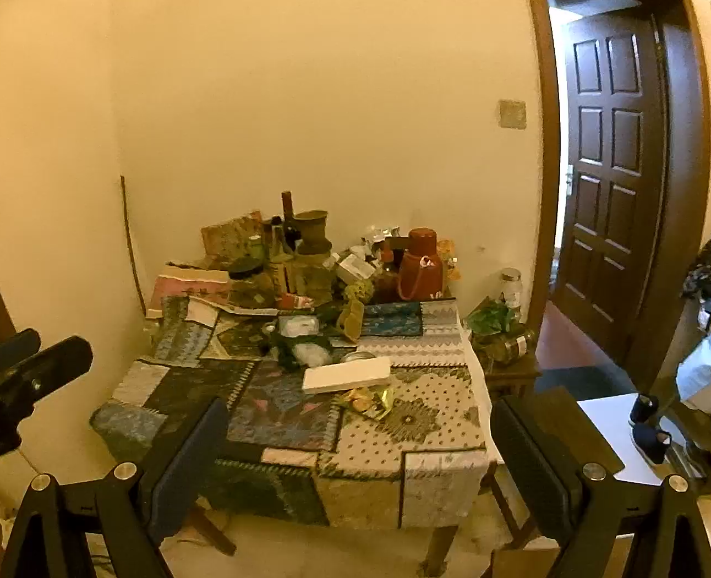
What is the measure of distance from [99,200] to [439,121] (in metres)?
1.21

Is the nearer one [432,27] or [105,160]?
[432,27]

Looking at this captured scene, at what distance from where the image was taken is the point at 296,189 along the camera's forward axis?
1.04 metres

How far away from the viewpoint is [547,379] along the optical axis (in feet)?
4.93

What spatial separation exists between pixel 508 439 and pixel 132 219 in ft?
4.74

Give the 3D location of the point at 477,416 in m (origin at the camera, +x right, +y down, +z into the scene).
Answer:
(0.196, 0.201, 0.489)

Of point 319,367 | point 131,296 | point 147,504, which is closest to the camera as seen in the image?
point 147,504

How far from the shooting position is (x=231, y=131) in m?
0.97

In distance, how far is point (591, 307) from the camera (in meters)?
1.71

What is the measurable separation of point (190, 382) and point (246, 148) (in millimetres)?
743

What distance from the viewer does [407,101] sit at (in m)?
0.88

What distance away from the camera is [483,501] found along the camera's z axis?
38.47 inches

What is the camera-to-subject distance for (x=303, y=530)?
945 mm

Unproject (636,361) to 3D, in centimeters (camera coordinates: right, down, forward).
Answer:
(151.3, 36.3, 132.7)

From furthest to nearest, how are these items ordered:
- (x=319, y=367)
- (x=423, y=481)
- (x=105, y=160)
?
(x=105, y=160), (x=319, y=367), (x=423, y=481)

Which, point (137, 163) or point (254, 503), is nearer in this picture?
point (254, 503)

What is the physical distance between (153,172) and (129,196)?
0.17 m

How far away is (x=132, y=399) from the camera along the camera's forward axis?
575 mm

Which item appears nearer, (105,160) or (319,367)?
(319,367)

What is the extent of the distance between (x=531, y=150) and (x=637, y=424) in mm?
1271

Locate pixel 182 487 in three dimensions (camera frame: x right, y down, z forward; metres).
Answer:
(-0.047, 0.053, 0.072)

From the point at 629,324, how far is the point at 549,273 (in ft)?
2.94

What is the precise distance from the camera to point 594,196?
5.089 feet
